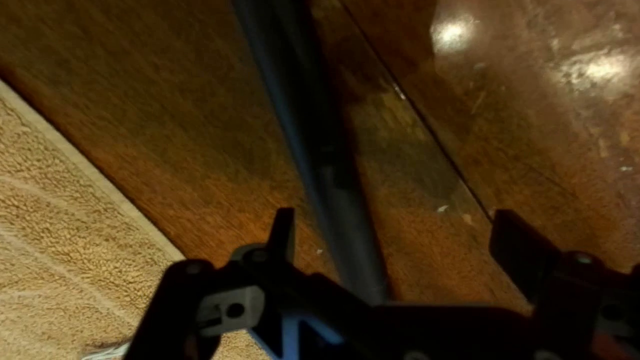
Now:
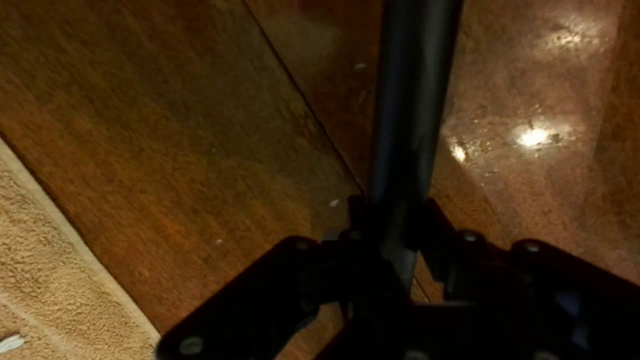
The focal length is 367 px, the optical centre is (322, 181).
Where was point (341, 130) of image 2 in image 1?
[454, 135]
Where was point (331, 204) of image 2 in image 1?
[439, 210]
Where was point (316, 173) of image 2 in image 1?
[423, 181]
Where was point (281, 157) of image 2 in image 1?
[385, 168]
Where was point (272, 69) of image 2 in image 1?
[376, 78]
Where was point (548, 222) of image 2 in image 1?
out of view
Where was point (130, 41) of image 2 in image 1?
[220, 65]
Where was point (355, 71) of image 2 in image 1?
[475, 71]
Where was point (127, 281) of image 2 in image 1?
hidden
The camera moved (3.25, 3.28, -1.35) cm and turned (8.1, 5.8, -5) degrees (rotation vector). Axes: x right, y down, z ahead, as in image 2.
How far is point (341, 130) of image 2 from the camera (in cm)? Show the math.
Same point in image 1: (454, 135)
Lens distortion: small
With the camera's turn undone = (454, 135) rotated by (-8.1, -5.8, 5) degrees = (414, 197)
Shift in x = 414 - 341 = 73 px
Pixels from centre = 414 - 322 = 92 px
Depth = (focal length * move right - pixels from centre * move ahead) / shift = (367 * 3.25 - 92 * (-1.35)) / 73 = (1192.75 - (-124.2)) / 73 = 1316.95 / 73 = 18.0 cm
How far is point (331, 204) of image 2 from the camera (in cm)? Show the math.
Same point in image 1: (439, 210)
Lens distortion: small
With the camera's turn undone = (439, 210) rotated by (-8.1, -5.8, 5) degrees = (396, 270)
Shift in y = 270 - 204 = 66 px
Pixels from centre = 270 - 181 = 89 px
Depth = (focal length * move down - pixels from centre * move ahead) / shift = (367 * 3.28 - 89 * (-1.35)) / 66 = (1203.76 - (-120.15)) / 66 = 1323.91 / 66 = 20.1 cm
